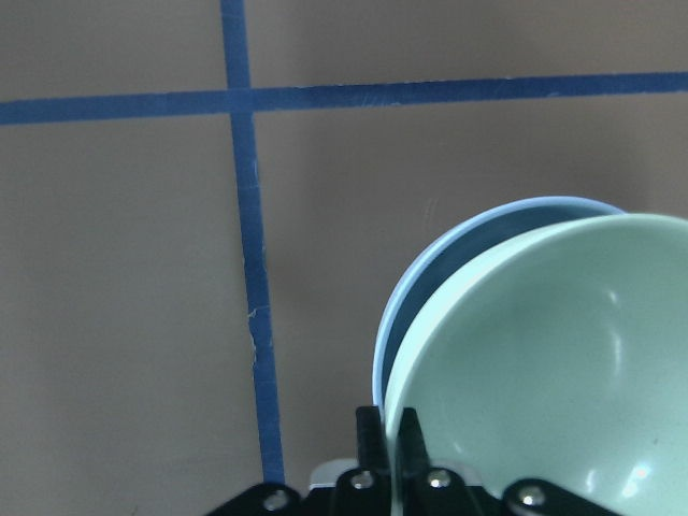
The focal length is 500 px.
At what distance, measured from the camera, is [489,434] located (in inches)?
7.21

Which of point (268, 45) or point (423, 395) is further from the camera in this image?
point (268, 45)

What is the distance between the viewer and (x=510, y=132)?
0.23 m

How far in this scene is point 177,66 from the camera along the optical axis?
21.1cm

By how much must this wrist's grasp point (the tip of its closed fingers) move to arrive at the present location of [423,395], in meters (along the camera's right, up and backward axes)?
(0.014, 0.011, -0.012)

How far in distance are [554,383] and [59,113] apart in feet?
0.74

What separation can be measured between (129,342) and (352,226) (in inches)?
4.44

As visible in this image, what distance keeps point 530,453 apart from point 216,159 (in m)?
0.17

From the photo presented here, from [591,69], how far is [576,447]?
0.555 ft

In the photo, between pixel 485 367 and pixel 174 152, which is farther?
pixel 174 152

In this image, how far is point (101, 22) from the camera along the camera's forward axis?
0.674ft

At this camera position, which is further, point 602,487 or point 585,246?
point 602,487

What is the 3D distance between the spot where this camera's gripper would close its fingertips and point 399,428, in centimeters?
2.1

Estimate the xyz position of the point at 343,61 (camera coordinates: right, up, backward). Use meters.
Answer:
(-0.002, 0.087, -0.219)

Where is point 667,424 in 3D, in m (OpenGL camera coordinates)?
(0.114, -0.058, -0.177)

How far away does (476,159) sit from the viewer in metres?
0.23

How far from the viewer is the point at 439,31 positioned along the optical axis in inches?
8.76

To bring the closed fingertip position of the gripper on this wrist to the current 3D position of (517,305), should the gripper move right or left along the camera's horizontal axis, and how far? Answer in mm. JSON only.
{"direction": "right", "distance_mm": 47}

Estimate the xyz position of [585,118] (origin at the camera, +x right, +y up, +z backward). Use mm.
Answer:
(113, 67, -236)

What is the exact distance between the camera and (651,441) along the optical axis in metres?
0.18

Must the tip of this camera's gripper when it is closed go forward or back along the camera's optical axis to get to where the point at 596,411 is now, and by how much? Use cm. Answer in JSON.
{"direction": "forward", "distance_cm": 2.3}

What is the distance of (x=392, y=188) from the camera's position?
0.748ft

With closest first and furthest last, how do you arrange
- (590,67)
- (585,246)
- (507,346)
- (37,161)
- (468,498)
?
(468,498) → (585,246) → (507,346) → (37,161) → (590,67)

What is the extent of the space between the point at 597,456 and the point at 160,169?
0.21 m

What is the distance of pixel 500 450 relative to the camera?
0.18 metres

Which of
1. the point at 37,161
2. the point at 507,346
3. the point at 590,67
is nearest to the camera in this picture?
the point at 507,346

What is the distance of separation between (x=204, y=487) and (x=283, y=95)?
18.5 cm
